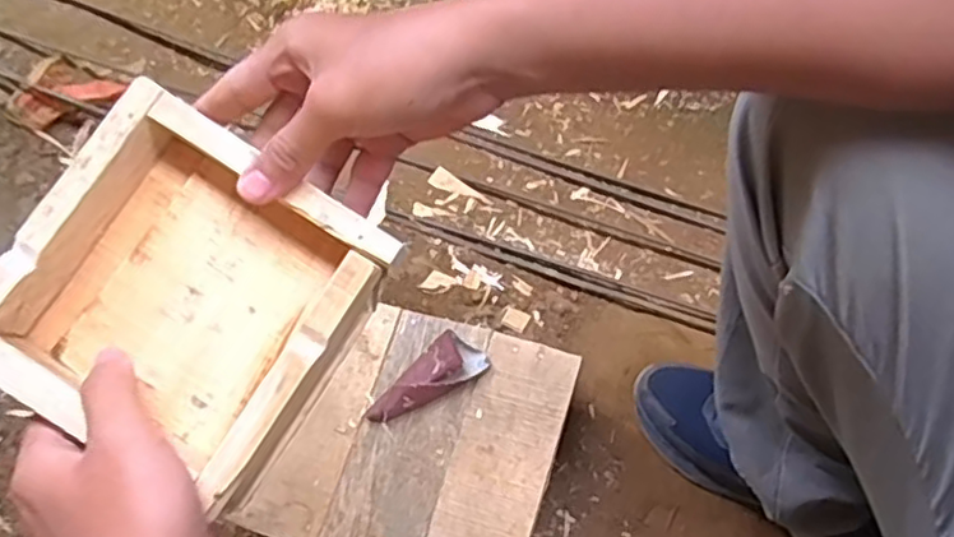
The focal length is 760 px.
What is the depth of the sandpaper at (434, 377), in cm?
71.4
